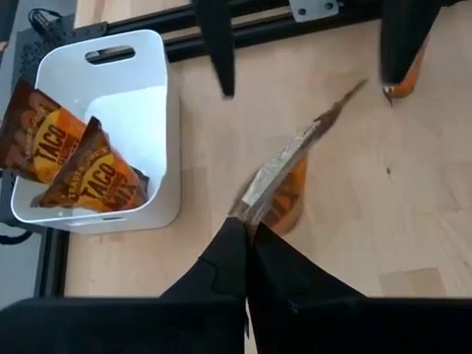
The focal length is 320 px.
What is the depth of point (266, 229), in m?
0.09
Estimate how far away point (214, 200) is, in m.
0.33
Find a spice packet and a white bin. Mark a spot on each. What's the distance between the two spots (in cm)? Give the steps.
Spice packet: pixel (39, 134), depth ≈ 28.2 cm
White bin: pixel (123, 91), depth ≈ 39.4 cm
Offset in the image plane ≈ 8.1 cm
Depth offset = 39.4 - 28.2 = 11.2 cm
Total distance = sqrt(offset in the image plane^2 + depth offset^2) = sqrt(8.1^2 + 11.2^2) = 13.8 cm
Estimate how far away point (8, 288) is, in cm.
124.2
